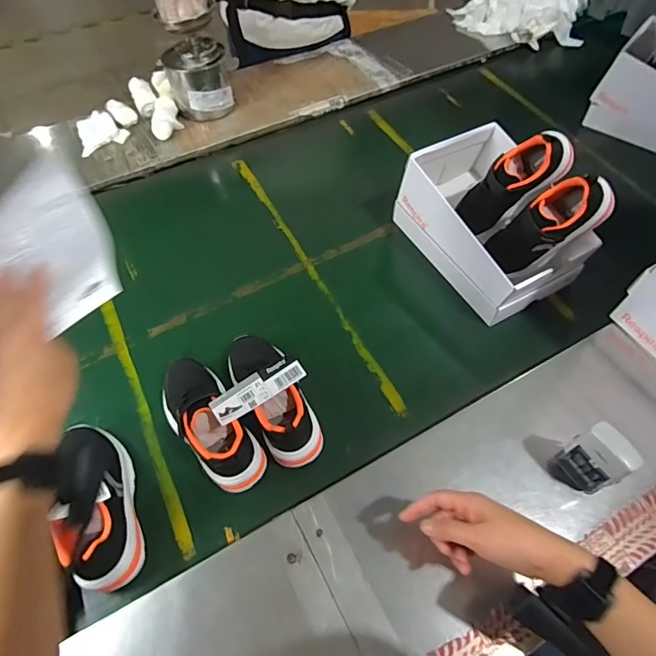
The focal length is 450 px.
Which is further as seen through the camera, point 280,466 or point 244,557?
point 280,466

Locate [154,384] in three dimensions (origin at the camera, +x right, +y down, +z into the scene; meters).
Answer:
(-0.270, 0.090, 0.713)

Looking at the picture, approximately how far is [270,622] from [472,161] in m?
0.83

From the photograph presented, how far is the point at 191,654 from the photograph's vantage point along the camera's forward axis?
494 mm

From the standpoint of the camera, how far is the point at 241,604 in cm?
52.3

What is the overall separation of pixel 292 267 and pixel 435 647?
23.84 inches

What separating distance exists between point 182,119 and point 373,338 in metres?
0.66

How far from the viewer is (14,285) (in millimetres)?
438

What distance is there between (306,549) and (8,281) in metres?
0.44

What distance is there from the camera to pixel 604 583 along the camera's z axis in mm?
387

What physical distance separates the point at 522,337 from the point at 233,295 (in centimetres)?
49.0

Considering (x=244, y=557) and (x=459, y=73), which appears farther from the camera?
(x=459, y=73)

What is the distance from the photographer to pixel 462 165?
0.89m

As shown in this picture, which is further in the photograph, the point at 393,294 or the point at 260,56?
the point at 260,56

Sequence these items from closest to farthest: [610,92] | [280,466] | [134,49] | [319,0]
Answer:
1. [280,466]
2. [610,92]
3. [319,0]
4. [134,49]

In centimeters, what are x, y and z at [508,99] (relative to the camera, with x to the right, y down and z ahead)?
(45.9, -57.8, 115.6)

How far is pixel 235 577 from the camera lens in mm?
536

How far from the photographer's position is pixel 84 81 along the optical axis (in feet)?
7.68

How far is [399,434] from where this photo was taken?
657mm

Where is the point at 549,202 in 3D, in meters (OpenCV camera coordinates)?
(0.342, -0.192, 0.694)

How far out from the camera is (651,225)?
92.9 cm

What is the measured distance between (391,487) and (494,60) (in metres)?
1.17

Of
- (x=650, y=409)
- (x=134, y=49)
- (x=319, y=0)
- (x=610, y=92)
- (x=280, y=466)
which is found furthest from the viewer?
(x=134, y=49)
